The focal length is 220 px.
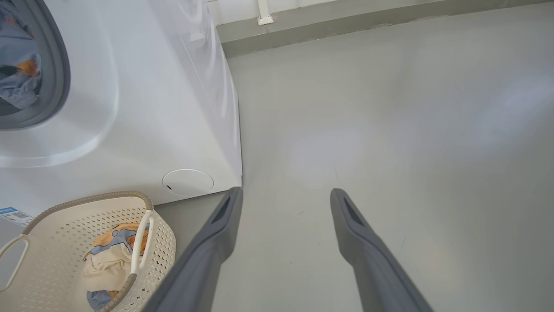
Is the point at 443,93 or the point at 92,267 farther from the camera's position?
the point at 443,93

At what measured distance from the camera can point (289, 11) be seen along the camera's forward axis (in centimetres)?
109.7

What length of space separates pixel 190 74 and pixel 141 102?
0.271 feet

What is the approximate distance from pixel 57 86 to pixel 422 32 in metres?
1.193

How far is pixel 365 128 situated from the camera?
619mm

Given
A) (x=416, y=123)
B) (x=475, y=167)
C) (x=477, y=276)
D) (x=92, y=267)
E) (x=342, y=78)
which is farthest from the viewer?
(x=342, y=78)

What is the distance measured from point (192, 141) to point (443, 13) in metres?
1.261

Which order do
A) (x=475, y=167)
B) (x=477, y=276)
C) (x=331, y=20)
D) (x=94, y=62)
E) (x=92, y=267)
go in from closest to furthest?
(x=94, y=62) < (x=477, y=276) < (x=92, y=267) < (x=475, y=167) < (x=331, y=20)

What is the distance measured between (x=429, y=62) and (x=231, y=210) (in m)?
0.953

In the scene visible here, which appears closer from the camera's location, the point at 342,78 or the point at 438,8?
the point at 342,78

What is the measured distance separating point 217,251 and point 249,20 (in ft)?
3.973

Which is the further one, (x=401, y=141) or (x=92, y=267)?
(x=401, y=141)

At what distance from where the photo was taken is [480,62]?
29.08 inches

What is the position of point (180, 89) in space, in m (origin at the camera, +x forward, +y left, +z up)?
(0.317, 0.138, 0.094)

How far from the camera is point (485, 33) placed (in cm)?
85.3

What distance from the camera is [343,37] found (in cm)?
99.6

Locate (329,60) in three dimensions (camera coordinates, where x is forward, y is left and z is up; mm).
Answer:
(884, -207, 377)

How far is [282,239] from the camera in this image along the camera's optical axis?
45.6 centimetres

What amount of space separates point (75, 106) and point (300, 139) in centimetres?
47.7

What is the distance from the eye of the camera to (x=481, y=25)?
899 millimetres

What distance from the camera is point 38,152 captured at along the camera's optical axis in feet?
1.254

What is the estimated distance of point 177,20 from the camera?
30.5 cm

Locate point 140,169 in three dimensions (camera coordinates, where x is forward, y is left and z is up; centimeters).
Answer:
(43.2, 26.5, -2.7)
